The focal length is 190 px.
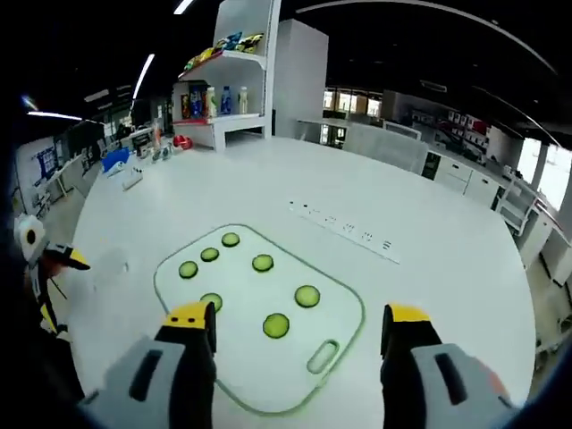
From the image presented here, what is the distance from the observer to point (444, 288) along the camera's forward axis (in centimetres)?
23.3

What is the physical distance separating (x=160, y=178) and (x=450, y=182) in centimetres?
240.7

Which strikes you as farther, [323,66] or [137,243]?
[323,66]

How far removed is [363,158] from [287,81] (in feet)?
7.525

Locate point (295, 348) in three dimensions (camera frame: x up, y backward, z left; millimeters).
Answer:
(-148, -173, 1)

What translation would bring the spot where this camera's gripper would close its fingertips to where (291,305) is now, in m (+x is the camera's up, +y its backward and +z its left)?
(-0.060, -0.094, 0.017)

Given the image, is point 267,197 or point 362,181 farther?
point 362,181

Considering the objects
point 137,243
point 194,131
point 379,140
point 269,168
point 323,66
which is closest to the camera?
point 137,243

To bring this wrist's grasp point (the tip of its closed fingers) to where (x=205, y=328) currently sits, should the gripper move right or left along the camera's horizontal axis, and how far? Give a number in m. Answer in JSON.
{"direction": "left", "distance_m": 0.055}

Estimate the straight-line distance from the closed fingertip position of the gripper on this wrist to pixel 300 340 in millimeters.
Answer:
103

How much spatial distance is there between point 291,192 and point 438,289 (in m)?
0.403

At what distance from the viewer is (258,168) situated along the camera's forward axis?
2.083 ft

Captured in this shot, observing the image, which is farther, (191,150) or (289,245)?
(191,150)

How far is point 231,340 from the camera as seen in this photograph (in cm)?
17.3

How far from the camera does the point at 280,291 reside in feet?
0.779

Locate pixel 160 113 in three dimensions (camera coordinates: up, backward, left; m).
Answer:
(3.395, -4.397, 4.557)

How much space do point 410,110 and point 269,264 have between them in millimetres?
5769

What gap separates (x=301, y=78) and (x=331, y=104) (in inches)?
129.62

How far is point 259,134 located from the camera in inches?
48.84

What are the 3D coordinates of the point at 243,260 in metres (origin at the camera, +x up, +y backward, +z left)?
(-0.070, -0.279, 0.082)

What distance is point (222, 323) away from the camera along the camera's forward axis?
19.0 cm

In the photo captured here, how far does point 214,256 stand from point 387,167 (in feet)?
2.519

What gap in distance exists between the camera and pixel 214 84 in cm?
107.8

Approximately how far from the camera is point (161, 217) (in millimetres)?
368

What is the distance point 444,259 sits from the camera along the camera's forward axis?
0.290 meters

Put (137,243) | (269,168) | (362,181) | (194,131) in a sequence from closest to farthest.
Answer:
(137,243), (362,181), (269,168), (194,131)

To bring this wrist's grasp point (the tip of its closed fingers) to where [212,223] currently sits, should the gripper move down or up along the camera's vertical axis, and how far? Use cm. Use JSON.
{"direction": "up", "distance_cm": 3.8}
